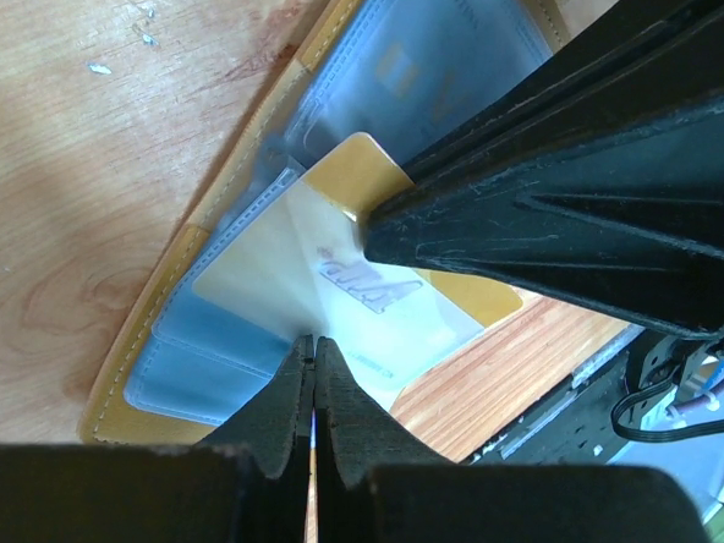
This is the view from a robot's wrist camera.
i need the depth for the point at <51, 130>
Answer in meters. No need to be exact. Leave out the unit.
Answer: 0.09
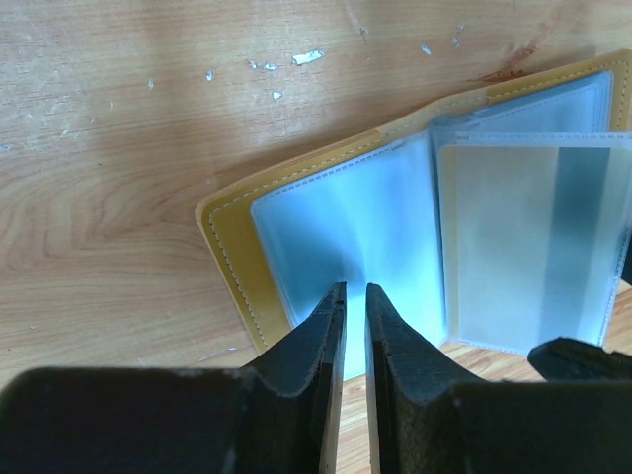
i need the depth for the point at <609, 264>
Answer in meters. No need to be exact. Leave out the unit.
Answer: 0.12
